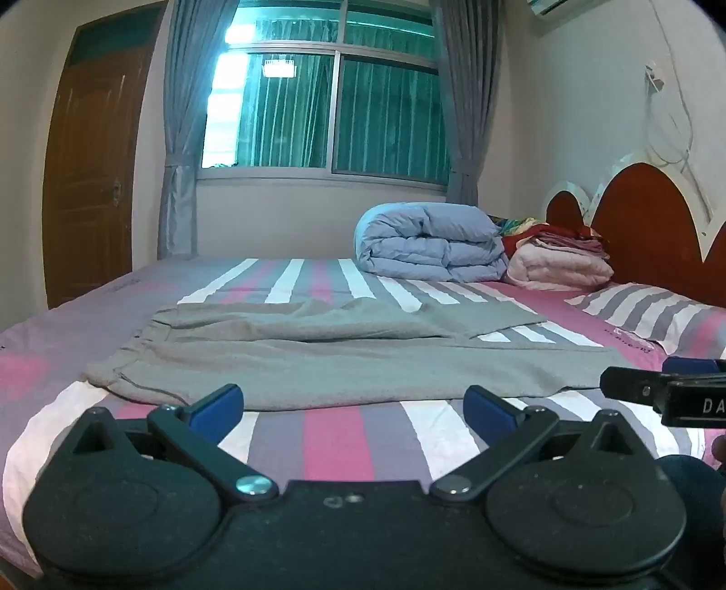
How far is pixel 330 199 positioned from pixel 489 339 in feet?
4.841

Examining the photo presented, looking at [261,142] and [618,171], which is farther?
[261,142]

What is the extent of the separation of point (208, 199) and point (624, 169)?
6.649 feet

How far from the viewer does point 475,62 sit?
5.628 ft

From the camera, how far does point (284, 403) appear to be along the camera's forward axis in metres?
0.298

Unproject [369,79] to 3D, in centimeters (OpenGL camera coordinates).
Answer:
(2.0, 143.4, -176.9)

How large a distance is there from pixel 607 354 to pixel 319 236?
1.573 m

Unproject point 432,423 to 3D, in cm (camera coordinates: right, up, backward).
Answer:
(5.8, -9.7, -28.6)

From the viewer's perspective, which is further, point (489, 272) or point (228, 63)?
point (228, 63)

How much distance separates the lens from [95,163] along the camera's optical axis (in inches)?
53.11

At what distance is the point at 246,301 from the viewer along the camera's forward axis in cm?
67.1

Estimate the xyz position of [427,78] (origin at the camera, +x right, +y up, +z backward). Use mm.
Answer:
(398, 1518, -1834)

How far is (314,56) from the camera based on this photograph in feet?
5.412

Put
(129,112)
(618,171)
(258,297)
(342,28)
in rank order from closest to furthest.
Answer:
(258,297), (618,171), (129,112), (342,28)

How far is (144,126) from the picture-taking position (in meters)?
1.401

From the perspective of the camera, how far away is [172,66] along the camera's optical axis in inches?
50.25

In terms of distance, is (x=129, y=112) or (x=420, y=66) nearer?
(x=129, y=112)

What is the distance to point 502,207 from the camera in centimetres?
206.7

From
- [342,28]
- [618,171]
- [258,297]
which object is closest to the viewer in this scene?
[258,297]

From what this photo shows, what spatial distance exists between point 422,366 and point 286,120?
1.830 metres

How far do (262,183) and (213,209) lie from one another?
11.79 inches

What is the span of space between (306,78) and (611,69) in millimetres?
1699

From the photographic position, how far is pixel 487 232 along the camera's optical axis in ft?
3.628
